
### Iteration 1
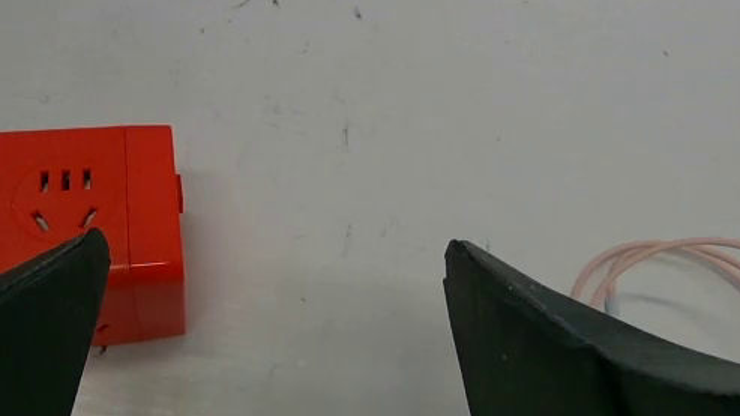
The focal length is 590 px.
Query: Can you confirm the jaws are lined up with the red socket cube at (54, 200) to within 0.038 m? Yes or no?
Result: No.

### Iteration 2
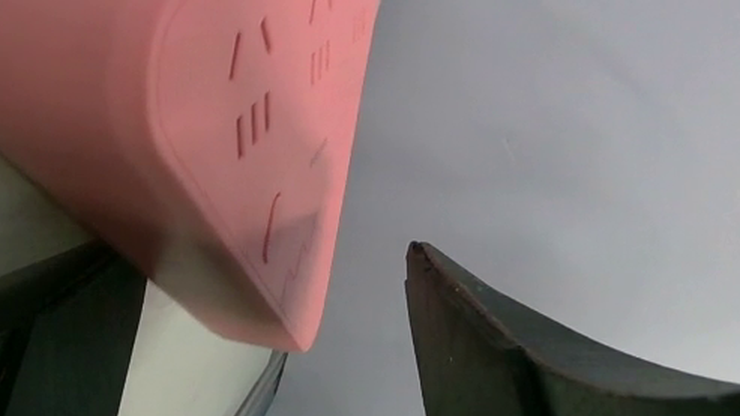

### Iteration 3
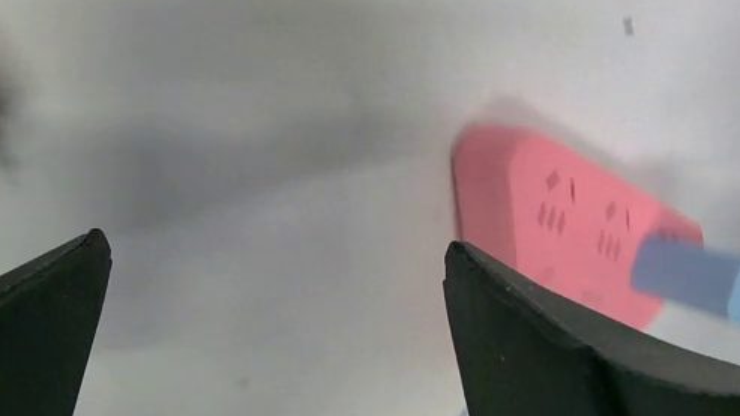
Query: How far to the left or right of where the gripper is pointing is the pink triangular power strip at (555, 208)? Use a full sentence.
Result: The side-to-side move that centers the gripper on the pink triangular power strip at (555, 208) is 0.109 m right.

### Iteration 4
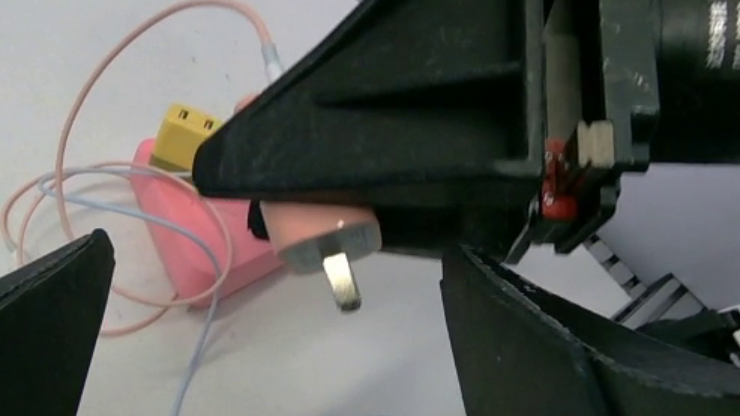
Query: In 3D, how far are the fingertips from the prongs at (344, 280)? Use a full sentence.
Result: The prongs at (344, 280) sits 0.019 m from the gripper's fingertips.
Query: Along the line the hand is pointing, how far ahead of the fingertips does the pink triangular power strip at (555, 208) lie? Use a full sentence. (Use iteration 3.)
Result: For the fingertips to be even with the pink triangular power strip at (555, 208), the arm must advance 0.062 m.
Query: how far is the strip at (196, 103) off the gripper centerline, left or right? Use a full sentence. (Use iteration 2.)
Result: With respect to the gripper tips, the lateral displacement of the strip at (196, 103) is 0.008 m left.
